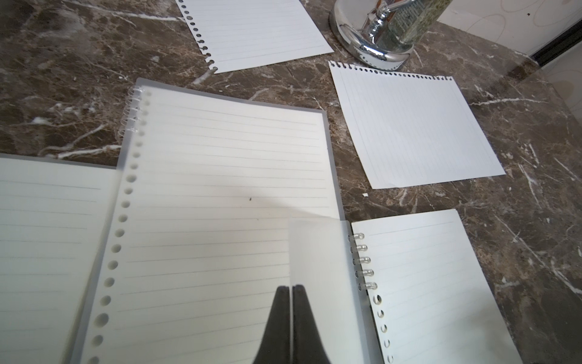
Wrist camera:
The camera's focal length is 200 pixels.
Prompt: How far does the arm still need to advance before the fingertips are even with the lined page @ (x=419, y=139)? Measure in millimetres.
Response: 207mm

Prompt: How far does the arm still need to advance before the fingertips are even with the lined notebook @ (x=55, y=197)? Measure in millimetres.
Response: 57mm

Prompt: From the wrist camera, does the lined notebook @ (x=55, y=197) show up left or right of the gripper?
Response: left

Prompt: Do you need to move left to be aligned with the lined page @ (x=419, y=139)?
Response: no

